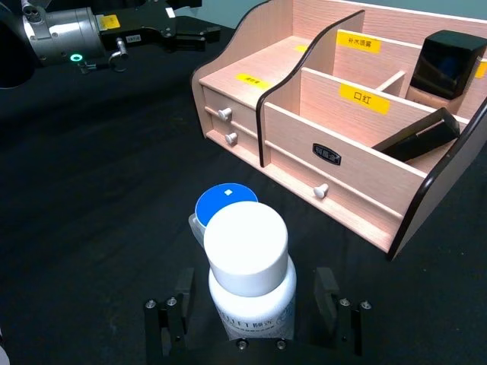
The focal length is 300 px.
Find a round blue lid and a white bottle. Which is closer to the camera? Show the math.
Round blue lid: at (222, 195), depth ≈ 26.3 cm
White bottle: at (253, 273), depth ≈ 11.8 cm
Comparison: 11.8 < 26.3
Closer to the camera: white bottle
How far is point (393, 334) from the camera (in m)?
0.22
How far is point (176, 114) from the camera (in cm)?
46.9
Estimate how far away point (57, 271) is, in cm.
29.0
